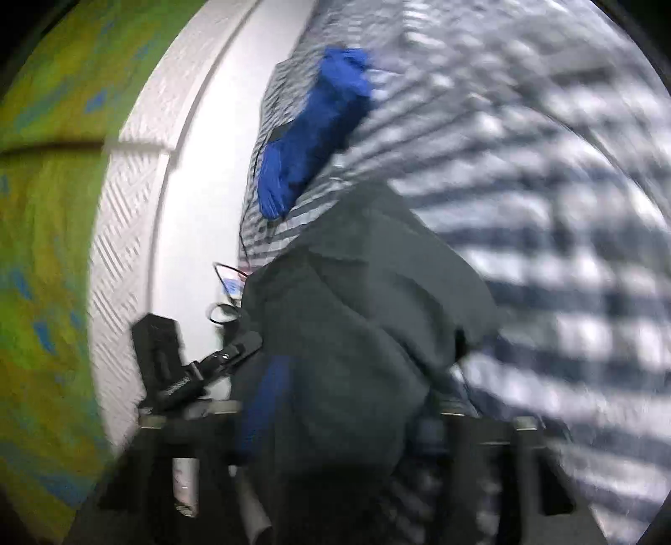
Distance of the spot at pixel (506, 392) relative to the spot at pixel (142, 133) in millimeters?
about 724 millimetres
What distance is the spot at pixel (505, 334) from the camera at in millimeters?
about 90 millimetres
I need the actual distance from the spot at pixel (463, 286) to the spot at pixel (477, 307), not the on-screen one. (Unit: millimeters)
about 11 millimetres
